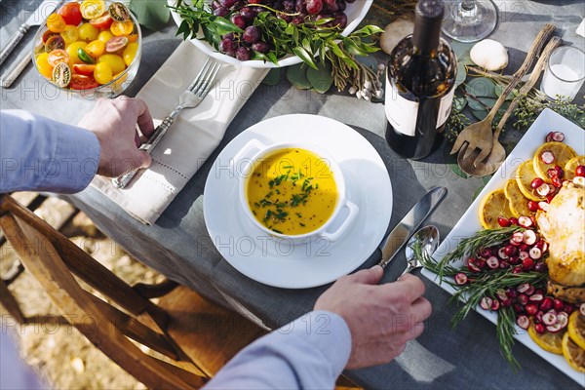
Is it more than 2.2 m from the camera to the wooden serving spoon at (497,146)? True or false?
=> False
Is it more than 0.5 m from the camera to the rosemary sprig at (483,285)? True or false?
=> True
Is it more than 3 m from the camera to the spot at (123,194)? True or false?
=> False
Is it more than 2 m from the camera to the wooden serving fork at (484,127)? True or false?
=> False
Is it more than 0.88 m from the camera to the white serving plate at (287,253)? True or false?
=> True
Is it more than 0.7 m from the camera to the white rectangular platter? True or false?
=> True
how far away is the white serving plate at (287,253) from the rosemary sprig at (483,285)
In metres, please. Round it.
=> 0.3 m
